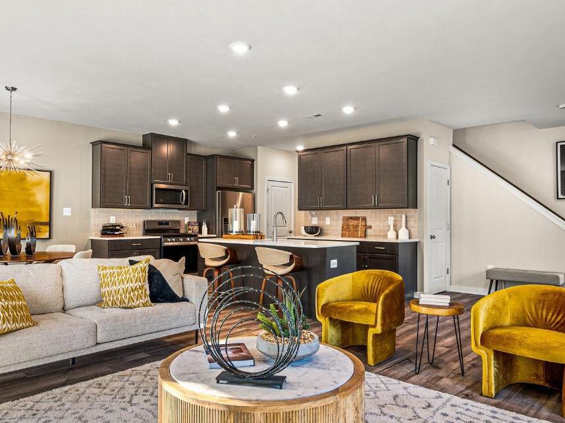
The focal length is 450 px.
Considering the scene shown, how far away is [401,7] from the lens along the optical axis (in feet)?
10.5

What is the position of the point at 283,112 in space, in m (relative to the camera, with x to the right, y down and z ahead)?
(0.01, -1.36, 6.20)

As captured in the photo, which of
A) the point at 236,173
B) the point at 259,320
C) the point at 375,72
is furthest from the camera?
the point at 236,173

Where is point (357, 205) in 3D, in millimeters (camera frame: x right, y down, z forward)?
(1185, -93, 7172)

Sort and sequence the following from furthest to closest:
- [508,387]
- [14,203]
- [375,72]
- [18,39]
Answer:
[14,203], [375,72], [18,39], [508,387]

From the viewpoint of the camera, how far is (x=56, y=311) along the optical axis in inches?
136

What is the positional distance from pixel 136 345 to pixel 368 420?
2.24 metres

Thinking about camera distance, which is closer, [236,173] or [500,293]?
[500,293]

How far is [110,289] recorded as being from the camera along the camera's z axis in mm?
3627

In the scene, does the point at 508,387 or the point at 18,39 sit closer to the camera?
the point at 508,387

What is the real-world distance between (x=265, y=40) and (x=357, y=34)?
0.75 m

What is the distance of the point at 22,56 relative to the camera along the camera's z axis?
404 centimetres

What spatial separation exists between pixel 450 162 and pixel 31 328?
6.44 m

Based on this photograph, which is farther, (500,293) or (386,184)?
(386,184)

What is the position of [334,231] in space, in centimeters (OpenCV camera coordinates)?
(92, 36, 794)

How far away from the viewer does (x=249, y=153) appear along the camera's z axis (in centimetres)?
909

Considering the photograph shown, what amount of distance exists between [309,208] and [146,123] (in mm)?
3043

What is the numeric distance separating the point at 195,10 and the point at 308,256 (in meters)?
2.98

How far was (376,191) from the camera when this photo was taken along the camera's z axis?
273 inches

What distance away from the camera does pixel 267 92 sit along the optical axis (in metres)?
5.22

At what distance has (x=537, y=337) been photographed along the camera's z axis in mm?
2760

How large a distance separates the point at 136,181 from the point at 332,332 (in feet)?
15.5

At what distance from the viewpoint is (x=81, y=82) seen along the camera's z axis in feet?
15.8
